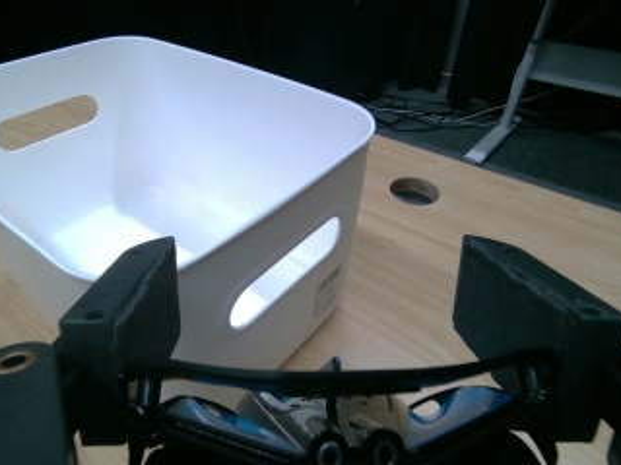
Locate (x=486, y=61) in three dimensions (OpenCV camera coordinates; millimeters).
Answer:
(763, -751, 1892)

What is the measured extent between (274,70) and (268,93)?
1535 mm

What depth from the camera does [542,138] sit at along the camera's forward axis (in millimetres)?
1815

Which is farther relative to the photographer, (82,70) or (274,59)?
(274,59)

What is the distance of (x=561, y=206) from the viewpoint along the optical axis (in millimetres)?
424

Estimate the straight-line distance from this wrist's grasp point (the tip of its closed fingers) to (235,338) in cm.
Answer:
10.1

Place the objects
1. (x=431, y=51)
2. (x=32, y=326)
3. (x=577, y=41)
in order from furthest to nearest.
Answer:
(x=431, y=51)
(x=577, y=41)
(x=32, y=326)

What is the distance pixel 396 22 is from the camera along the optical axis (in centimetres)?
193.2

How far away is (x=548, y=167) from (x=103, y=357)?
186.6cm

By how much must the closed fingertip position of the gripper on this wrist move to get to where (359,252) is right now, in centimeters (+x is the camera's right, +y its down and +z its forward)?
(4.1, 1.1, 25.2)

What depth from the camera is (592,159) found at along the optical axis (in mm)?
1704

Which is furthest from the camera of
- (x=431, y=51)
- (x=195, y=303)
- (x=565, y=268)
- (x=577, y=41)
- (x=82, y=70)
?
(x=431, y=51)

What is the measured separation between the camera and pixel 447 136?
1.837 meters

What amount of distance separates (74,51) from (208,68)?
109 millimetres

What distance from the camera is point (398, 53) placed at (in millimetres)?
2109

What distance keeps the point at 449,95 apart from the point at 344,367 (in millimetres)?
2013

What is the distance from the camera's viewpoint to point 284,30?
157.7cm

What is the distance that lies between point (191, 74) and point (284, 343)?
0.213 metres

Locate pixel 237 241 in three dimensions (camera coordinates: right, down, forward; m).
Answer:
(-0.028, 0.003, 0.159)

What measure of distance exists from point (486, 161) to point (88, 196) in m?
1.587

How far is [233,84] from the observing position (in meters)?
0.295

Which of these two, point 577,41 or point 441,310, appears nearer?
point 441,310

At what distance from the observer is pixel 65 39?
1.174m

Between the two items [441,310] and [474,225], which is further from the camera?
[474,225]

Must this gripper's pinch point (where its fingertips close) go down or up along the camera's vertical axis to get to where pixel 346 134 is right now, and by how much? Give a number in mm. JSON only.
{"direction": "up", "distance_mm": 65}

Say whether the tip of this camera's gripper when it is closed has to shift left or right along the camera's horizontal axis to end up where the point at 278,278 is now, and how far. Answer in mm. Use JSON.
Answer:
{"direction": "left", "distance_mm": 27}

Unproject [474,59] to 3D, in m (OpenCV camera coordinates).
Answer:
(0.711, -0.758, 1.884)
